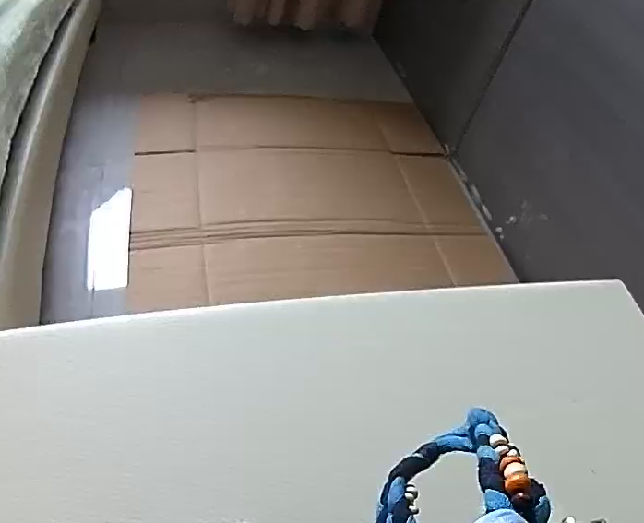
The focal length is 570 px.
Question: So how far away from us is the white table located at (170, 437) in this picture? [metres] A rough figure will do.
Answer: about 0.23 m

